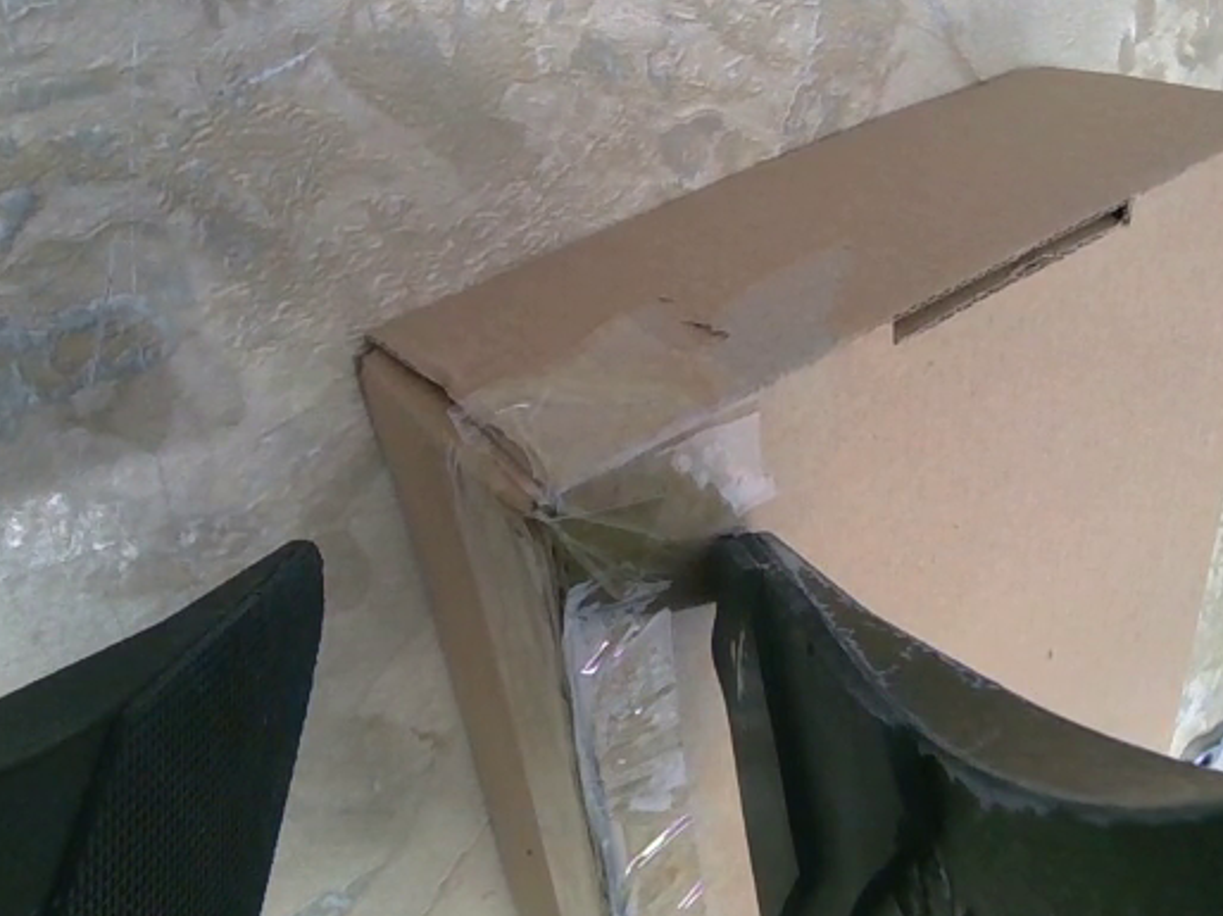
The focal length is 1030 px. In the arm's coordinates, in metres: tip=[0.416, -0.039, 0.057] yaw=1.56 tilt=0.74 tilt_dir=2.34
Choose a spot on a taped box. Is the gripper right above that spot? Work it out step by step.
Taped box: pixel (895, 353)
Where the gripper would land: (532, 547)
Offset right in the image ≈ 0.053 m
Offset up in the image ≈ 0.026 m
Image right, in the arm's axes = (cos(yaw), sin(yaw)) = (cos(1.56), sin(1.56)) = (0.011, 1.000)
Image up, in the arm's axes = (-sin(yaw), cos(yaw)) = (-1.000, 0.011)
Move = offset right × image right + offset up × image up = 0.053 × (0.011, 1.000) + 0.026 × (-1.000, 0.011) = (-0.025, 0.053) m
New position = tip + move = (0.416, -0.039) + (-0.025, 0.053) = (0.391, 0.014) m
Distance to move = √((-0.025)² + 0.053²) = 0.059 m
Lined up (within 0.02 m)? 0.059 ≥ 0.02, so no
